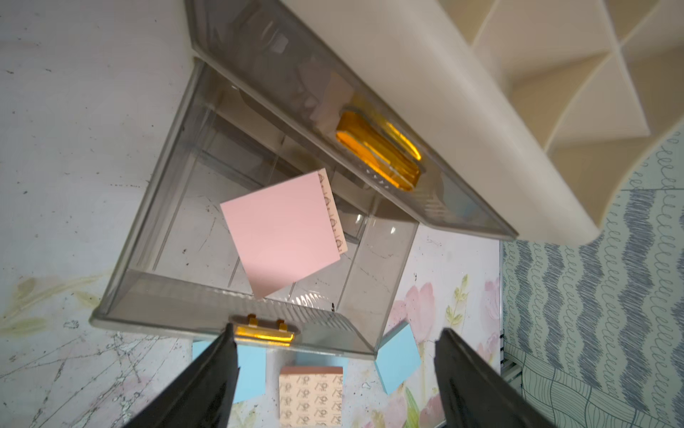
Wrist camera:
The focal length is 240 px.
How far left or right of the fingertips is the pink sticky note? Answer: Best guess: 4.7 cm to the left.
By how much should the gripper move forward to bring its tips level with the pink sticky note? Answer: 10.0 cm.
